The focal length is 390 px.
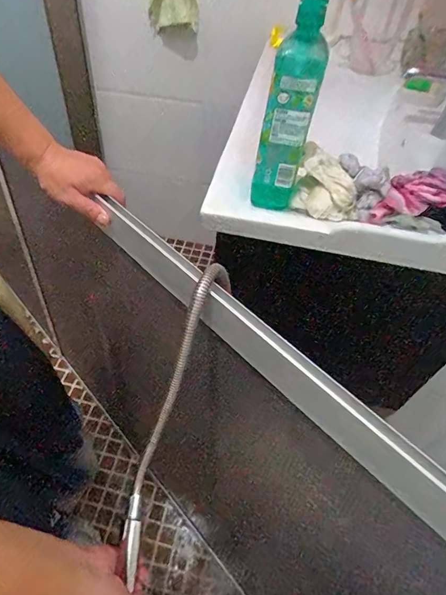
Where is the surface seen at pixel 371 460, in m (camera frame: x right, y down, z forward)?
(0.122, 0.136, 0.333)

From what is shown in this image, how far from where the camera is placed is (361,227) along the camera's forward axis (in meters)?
0.537

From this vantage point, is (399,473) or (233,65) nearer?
(399,473)

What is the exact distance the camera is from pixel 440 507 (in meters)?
0.304

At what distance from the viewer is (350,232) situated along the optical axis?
0.537m

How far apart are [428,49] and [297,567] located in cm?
113.3

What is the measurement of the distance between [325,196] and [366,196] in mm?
56

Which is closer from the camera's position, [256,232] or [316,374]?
[316,374]

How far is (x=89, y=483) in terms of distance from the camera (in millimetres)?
1013

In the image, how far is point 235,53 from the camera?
1.151 metres

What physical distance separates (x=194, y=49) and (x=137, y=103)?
0.265 meters

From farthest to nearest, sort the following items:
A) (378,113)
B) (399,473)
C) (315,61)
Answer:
(378,113) → (315,61) → (399,473)

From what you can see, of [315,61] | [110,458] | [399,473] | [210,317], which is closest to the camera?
[399,473]

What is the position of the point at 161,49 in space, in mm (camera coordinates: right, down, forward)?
(-190, -760, 1170)

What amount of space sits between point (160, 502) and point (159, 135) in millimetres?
1216

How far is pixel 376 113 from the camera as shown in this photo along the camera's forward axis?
96.5 centimetres

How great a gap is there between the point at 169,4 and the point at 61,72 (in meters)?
0.404

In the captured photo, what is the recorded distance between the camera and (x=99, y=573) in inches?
15.42

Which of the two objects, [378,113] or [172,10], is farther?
[172,10]

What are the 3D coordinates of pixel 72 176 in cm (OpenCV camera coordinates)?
(-18.8, -15.2, 46.8)

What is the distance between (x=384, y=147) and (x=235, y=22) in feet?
1.792

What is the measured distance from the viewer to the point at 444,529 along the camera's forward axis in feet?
1.021

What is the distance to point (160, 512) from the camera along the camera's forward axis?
990 mm
